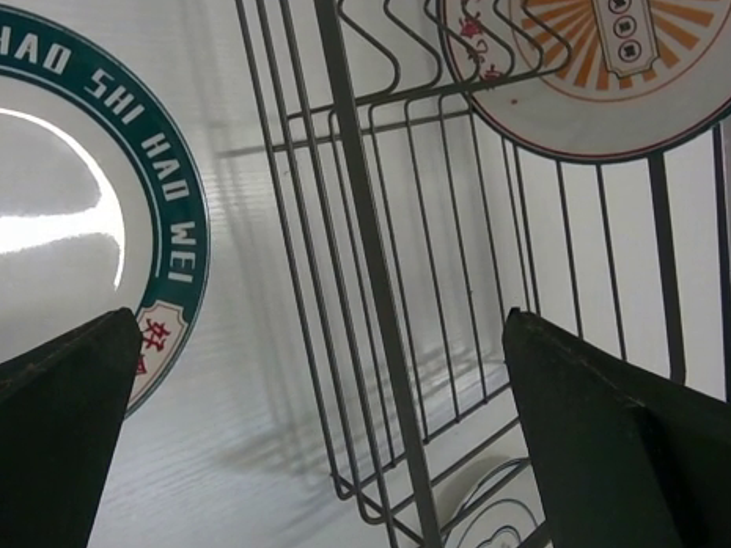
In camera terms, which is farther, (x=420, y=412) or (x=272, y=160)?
(x=420, y=412)

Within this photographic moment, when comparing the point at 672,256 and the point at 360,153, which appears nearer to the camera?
the point at 360,153

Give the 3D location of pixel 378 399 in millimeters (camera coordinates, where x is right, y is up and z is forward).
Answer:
(7, -76, 377)

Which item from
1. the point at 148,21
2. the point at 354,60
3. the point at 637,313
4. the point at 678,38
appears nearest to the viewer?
the point at 148,21

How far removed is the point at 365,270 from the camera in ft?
1.207

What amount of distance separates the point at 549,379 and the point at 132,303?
0.208m

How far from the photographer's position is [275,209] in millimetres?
326

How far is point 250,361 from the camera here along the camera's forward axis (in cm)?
31.9

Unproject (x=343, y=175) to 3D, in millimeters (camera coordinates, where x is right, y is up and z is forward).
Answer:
(-13, 58, 355)

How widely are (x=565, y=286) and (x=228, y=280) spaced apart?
31.6 centimetres

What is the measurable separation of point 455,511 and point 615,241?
29.4 centimetres

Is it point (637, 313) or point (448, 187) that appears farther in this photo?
point (637, 313)

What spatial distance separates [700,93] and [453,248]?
0.561 ft

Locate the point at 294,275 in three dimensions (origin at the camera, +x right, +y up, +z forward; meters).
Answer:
(-0.038, -0.001, 0.329)

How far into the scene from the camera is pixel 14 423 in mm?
92

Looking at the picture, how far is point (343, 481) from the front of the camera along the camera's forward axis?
357 millimetres

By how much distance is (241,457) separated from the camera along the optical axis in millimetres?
318

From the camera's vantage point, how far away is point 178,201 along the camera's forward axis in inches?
11.02

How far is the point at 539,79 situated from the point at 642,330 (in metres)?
0.355

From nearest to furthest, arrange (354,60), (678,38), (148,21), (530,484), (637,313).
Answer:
1. (148,21)
2. (678,38)
3. (354,60)
4. (530,484)
5. (637,313)

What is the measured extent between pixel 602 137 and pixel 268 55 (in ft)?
0.627

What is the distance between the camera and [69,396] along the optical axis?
0.111 meters

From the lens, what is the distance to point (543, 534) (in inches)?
11.91
